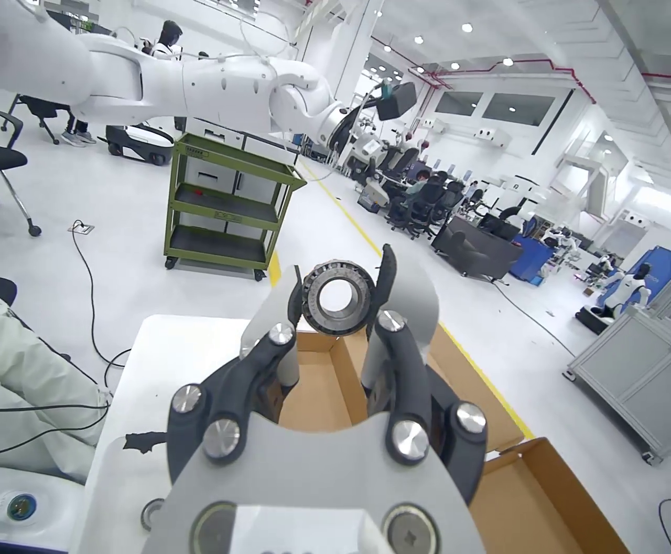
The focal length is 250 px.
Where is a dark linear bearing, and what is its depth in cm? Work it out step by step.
Location: (348, 320)
Opposite edges: (329, 335), (344, 261)
Apparent size = sqrt((344 - 329)**2 + (335 - 261)**2) = 76 px
Physical size ~ 3.6 cm
Distance = focal length * physical size / apparent size = 250 * 3.6 / 76 = 11.8 cm
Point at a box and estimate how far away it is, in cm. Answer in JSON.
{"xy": [530, 504], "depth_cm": 30.4}
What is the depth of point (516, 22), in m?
3.643
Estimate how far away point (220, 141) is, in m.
1.509
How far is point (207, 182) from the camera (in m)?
1.633
